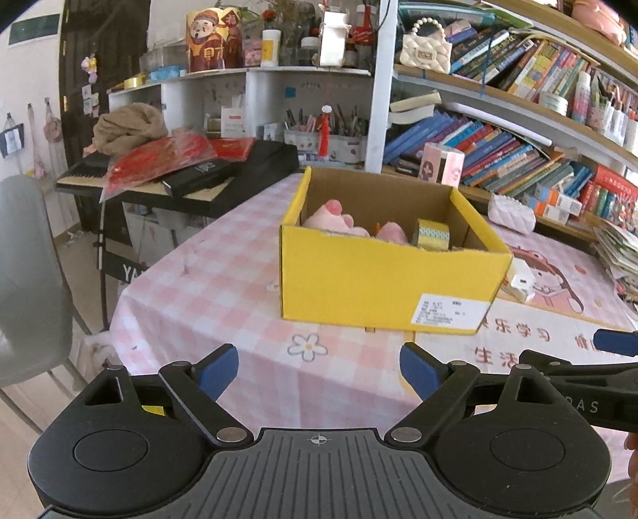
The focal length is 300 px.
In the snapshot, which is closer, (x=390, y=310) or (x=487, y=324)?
(x=390, y=310)

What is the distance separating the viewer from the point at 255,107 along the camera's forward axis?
82.1 centimetres

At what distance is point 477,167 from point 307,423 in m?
0.741

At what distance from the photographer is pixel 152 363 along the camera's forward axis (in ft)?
1.372

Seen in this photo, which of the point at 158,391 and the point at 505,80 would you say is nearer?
the point at 158,391

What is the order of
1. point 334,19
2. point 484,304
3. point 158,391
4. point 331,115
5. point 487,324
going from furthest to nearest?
point 331,115
point 334,19
point 487,324
point 484,304
point 158,391

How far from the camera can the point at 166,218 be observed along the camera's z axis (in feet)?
3.670

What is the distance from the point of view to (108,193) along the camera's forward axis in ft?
2.020

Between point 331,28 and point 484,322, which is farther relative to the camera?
point 331,28

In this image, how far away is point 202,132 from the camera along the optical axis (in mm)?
825

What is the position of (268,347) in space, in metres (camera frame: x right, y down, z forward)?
(-0.053, 0.074, 0.296)

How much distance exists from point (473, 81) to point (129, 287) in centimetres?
80.0

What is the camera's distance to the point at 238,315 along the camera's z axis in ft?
1.080

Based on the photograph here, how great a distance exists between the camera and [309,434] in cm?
6.0

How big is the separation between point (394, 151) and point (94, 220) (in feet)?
7.396

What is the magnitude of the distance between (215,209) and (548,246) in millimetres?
774

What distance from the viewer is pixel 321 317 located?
32.2cm

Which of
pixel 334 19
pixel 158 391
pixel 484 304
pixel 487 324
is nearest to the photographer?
pixel 158 391

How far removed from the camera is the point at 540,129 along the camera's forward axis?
621 millimetres

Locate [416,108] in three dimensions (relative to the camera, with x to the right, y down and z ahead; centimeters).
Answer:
(24.1, -42.2, 64.1)

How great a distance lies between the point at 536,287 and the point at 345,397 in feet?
1.304

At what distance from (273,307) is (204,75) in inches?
34.23

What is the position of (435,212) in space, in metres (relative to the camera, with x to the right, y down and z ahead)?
(0.185, -0.102, 0.448)
